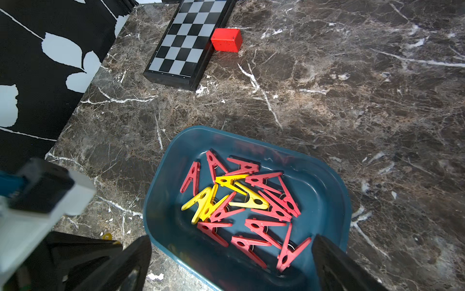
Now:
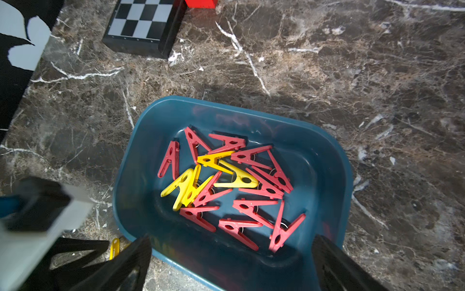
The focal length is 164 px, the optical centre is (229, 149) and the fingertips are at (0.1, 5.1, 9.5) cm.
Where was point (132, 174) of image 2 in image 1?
[160, 188]
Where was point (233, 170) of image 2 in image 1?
[246, 191]
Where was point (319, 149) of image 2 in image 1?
[324, 179]
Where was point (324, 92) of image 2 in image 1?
[331, 129]
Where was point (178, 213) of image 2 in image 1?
[195, 226]
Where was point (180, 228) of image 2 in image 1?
[196, 240]
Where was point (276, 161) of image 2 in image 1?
[285, 186]
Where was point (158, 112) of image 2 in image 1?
[185, 138]
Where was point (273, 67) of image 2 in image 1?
[286, 104]
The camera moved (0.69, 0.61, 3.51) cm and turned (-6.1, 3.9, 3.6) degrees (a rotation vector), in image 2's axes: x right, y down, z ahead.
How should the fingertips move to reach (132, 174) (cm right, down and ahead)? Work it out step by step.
Match in image 1: (160, 188)
Lens distortion: small
Without the rotation = (160, 188) rotated by (6.1, -3.9, -3.6) degrees = (150, 175)
Disparity in x = 150 - 132 = 18 px
Pixels from centre = 150 - 229 = -79 px
Depth = (focal length * move right - pixels from centre * move ahead) / disparity = (164 * 0.69 - (-79) * 3.51) / 18 = (113.16 - (-277.29)) / 18 = 390.45 / 18 = 21.7 cm
Right of the camera ~ -12.9 cm
Down from the camera ~ 3.1 cm
Offset = (right, down, depth) - fingertips = (-12.9, 3.1, 21.7) - (0.1, 5.1, 9.5) = (-13.0, -2.0, 12.2) cm
Would closing now pinch that exact spot? no
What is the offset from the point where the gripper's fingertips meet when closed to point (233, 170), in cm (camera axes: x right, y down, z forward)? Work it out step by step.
Match in image 1: (246, 191)
Lens distortion: small
Without the rotation = (246, 191) rotated by (6.1, -3.9, -3.6) degrees = (237, 172)
Disparity in x = 237 - 233 = 4 px, too small to triangulate
Depth ~ 22.0 cm
Right of the camera ~ 0.4 cm
Down from the camera ~ 2.6 cm
Offset = (right, down, depth) - fingertips = (0.4, 2.6, 22.0) - (0.1, 5.1, 9.5) = (0.3, -2.5, 12.5) cm
Would closing now pinch that exact spot? no
